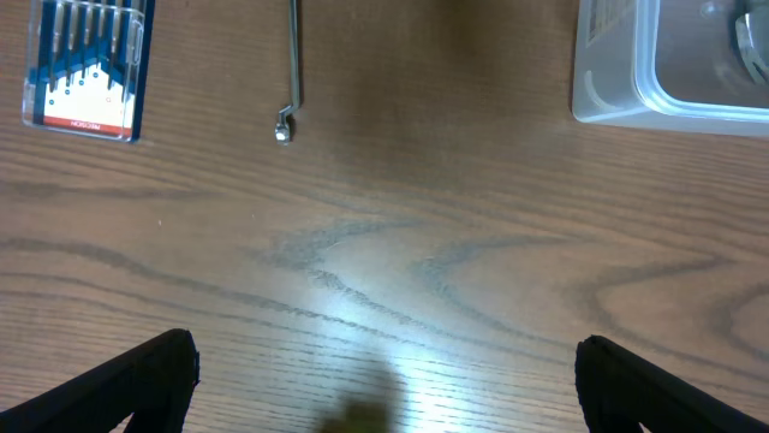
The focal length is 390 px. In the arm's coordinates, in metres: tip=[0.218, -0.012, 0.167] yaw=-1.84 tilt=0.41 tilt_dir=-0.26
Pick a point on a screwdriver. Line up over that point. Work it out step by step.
Screwdriver: pixel (57, 29)
Going straight down, the gripper lands at: (387, 253)
Error right in the picture ~ -0.226 m
Error up in the picture ~ 0.151 m
Picture right, in the arm's axes = (cos(yaw), sin(yaw)) = (cos(-1.84), sin(-1.84)) = (-0.266, -0.964)
Picture up, in the arm's axes = (-sin(yaw), cos(yaw)) = (0.964, -0.266)
Move = error right * picture right + error up * picture up = -0.226 * (-0.266, -0.964) + 0.151 * (0.964, -0.266) = (0.206, 0.178) m
Goal = tip + move = (0.218, -0.012) + (0.206, 0.178) = (0.424, 0.166) m
Distance to move = sqrt(0.206**2 + 0.178**2) = 0.272 m
Lined up already (within 0.02 m)? 0.272 >= 0.02, so no
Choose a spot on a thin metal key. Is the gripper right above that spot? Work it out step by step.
Thin metal key: pixel (284, 132)
Going straight down, the gripper lands at: (387, 253)
Error right in the picture ~ -0.071 m
Error up in the picture ~ 0.082 m
Picture right, in the arm's axes = (cos(yaw), sin(yaw)) = (cos(-1.84), sin(-1.84)) = (-0.266, -0.964)
Picture up, in the arm's axes = (-sin(yaw), cos(yaw)) = (0.964, -0.266)
Move = error right * picture right + error up * picture up = -0.071 * (-0.266, -0.964) + 0.082 * (0.964, -0.266) = (0.098, 0.047) m
Goal = tip + move = (0.218, -0.012) + (0.098, 0.047) = (0.316, 0.035) m
Distance to move = sqrt(0.098**2 + 0.047**2) = 0.109 m
Lined up (within 0.02 m)? 0.109 >= 0.02, so no
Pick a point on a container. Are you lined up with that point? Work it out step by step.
Container: pixel (644, 40)
Going straight down, the gripper lands at: (387, 253)
Error right in the picture ~ 0.110 m
Error up in the picture ~ 0.108 m
Picture right, in the arm's axes = (cos(yaw), sin(yaw)) = (cos(-1.84), sin(-1.84)) = (-0.266, -0.964)
Picture up, in the arm's axes = (-sin(yaw), cos(yaw)) = (0.964, -0.266)
Move = error right * picture right + error up * picture up = 0.110 * (-0.266, -0.964) + 0.108 * (0.964, -0.266) = (0.075, -0.135) m
Goal = tip + move = (0.218, -0.012) + (0.075, -0.135) = (0.293, -0.147) m
Distance to move = sqrt(0.075**2 + (-0.135)**2) = 0.154 m
Lined up (within 0.02 m)? 0.154 >= 0.02, so no
